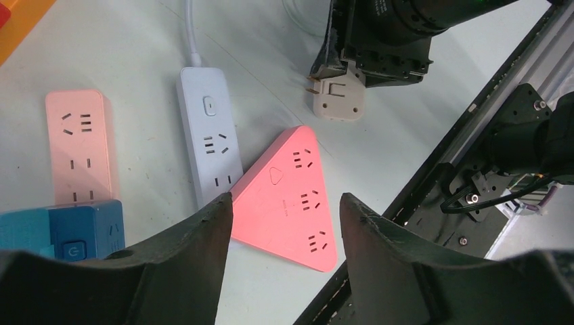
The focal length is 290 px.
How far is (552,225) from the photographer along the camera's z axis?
410 mm

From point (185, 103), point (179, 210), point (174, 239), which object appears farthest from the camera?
point (179, 210)

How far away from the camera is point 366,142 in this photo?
346mm

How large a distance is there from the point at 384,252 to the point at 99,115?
0.268 meters

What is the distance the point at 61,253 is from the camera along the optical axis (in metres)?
0.191

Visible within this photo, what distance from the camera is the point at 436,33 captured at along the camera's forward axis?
0.199 m

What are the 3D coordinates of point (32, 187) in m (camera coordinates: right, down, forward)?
(-0.233, 0.023, 0.262)

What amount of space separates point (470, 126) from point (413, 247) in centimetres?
37.2

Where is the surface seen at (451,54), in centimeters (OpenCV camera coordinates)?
(21.4, -14.3, 38.0)

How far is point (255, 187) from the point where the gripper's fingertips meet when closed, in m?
0.113

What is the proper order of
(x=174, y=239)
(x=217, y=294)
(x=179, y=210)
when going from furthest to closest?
(x=179, y=210), (x=217, y=294), (x=174, y=239)

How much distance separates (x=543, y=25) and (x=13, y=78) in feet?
2.166

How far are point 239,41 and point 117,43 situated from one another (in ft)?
0.394

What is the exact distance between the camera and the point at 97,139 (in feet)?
0.827

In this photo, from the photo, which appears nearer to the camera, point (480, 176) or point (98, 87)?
point (98, 87)

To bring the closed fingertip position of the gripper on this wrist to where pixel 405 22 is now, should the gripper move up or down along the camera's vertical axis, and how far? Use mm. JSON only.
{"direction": "up", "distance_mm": 114}

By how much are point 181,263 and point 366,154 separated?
11.67 inches

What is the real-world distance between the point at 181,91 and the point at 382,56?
179 millimetres

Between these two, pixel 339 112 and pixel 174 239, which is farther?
pixel 339 112

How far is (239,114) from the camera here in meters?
0.310

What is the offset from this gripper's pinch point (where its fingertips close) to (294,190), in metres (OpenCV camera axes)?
(0.007, 0.008, 0.133)

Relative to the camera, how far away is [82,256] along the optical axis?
0.194m

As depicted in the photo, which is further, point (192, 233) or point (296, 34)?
point (296, 34)

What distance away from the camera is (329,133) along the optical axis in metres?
0.335

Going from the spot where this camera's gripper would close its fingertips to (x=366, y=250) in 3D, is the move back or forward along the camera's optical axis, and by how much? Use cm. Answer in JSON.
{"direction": "back", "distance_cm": 5.3}

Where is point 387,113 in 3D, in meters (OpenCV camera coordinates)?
(0.120, -0.060, 0.354)

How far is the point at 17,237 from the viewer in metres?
0.158
